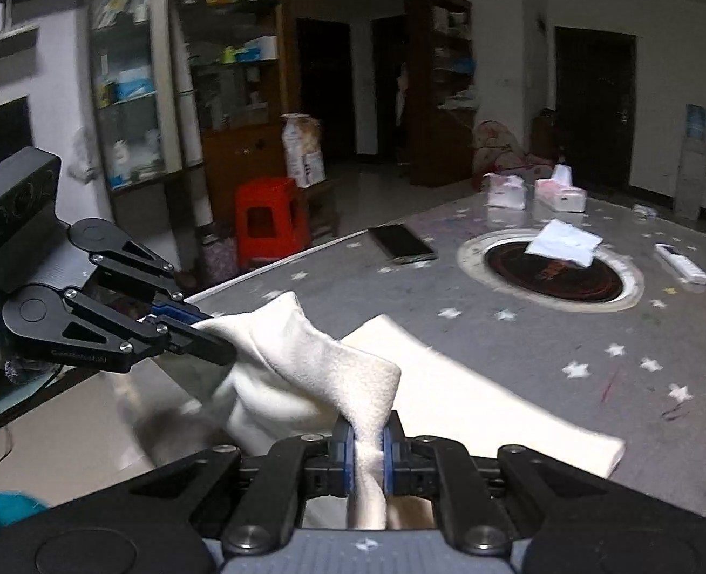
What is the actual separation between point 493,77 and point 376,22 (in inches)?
65.65

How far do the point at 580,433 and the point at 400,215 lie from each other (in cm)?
293.9

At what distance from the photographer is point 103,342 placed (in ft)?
0.611

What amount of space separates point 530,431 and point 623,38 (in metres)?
5.116

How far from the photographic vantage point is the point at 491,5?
337.3 centimetres

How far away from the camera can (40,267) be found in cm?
19.1

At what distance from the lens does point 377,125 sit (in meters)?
4.799

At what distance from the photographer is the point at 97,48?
48.34 inches

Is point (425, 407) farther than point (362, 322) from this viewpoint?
No

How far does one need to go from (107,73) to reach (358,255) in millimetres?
1541

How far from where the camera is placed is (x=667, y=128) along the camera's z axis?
3226 mm

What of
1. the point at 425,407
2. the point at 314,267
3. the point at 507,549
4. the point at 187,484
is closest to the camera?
the point at 507,549

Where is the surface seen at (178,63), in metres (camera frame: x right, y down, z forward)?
(-0.863, -1.126, 1.632)

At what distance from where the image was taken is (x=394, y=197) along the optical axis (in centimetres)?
361.2

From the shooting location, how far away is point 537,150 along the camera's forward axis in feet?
13.051

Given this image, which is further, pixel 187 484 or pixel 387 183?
pixel 387 183

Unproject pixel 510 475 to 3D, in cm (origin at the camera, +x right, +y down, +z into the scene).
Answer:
(3.4, 4.0, 7.4)

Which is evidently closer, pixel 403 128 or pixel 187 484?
pixel 187 484

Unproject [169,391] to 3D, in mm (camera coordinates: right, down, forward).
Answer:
(-184, 101, 361)

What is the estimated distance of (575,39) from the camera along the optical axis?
140.44 inches

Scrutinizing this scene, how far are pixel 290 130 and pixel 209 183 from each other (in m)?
0.585

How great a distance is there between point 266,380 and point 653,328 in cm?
47.3

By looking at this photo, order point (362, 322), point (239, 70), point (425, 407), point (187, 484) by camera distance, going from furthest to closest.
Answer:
point (239, 70), point (362, 322), point (425, 407), point (187, 484)
